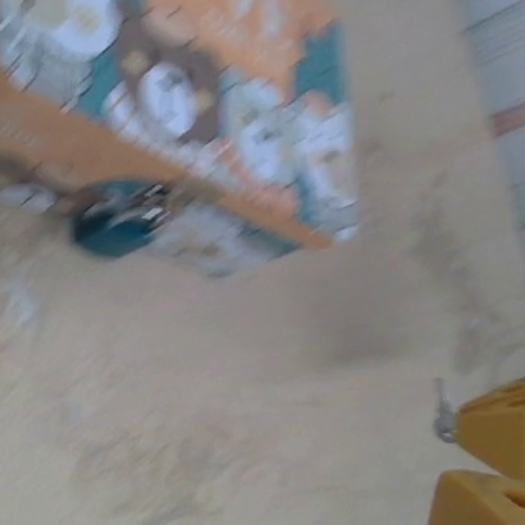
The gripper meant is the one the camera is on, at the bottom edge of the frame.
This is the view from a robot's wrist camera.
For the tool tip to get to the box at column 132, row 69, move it 1.7 centimeters to the left, 4.0 centimeters up and 15.0 centimeters forward.
